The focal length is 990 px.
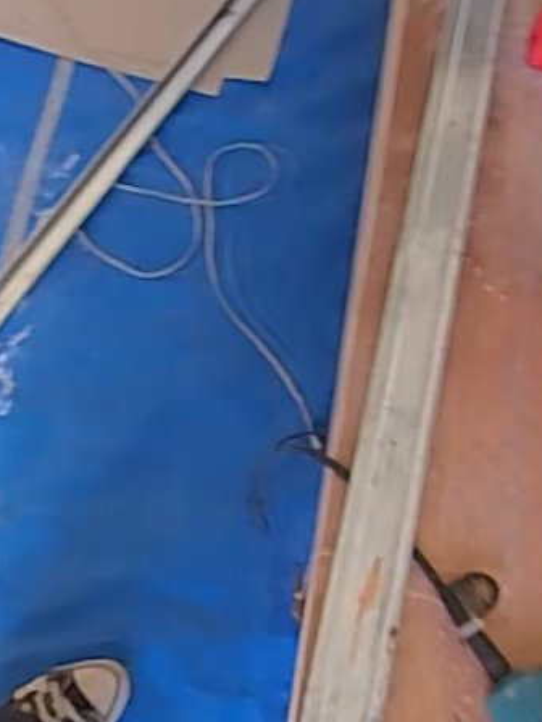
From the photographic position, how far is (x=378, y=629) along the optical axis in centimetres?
64.5

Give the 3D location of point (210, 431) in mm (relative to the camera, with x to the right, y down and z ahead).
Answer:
(-88, 103, 1469)

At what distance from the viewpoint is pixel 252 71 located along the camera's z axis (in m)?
1.73

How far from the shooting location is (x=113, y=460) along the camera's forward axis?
1.45 meters

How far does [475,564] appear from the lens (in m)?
0.69

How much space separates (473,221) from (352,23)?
3.612ft

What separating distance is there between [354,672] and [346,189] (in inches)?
43.86

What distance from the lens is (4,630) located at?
134.6 centimetres

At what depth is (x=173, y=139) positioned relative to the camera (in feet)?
5.53

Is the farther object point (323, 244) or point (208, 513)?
point (323, 244)

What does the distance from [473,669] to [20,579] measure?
2.852ft

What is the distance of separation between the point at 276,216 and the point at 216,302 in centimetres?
19.4

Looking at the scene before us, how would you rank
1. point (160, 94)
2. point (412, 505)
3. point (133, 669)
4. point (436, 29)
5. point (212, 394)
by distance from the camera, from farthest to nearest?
point (160, 94) > point (212, 394) > point (133, 669) > point (436, 29) > point (412, 505)

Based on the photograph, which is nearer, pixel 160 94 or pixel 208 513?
pixel 208 513

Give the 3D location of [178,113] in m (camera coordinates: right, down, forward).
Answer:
(-0.158, -0.425, 1.695)

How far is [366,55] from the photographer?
1742 millimetres

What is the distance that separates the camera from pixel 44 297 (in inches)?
60.67

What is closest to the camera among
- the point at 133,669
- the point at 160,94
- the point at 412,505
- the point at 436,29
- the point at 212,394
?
the point at 412,505

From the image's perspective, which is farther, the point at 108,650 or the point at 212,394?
the point at 212,394

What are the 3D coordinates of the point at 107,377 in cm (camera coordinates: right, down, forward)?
(-24.7, 2.5, 150.9)

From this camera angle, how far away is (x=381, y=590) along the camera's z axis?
655 mm

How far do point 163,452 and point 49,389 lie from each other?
0.20m

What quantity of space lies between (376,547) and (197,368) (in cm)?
88.2
